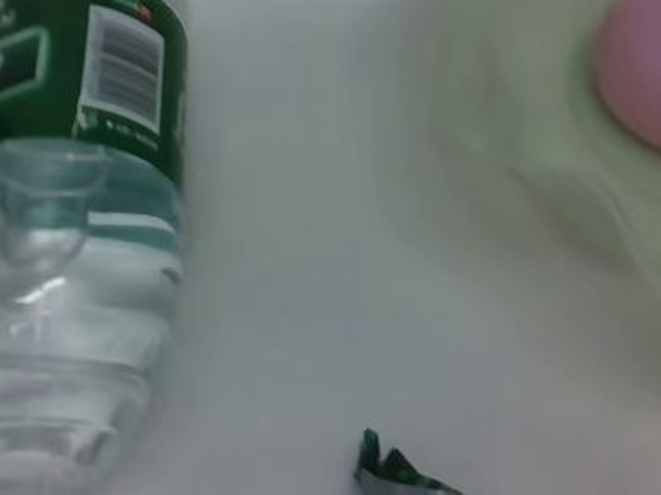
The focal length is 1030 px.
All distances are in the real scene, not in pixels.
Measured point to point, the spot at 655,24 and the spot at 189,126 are 138 millimetres apart.
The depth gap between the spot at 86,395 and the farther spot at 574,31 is 116 millimetres.
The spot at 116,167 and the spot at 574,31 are 170 millimetres apart.
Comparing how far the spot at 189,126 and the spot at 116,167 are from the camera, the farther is the spot at 189,126.
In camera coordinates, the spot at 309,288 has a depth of 286 millimetres.
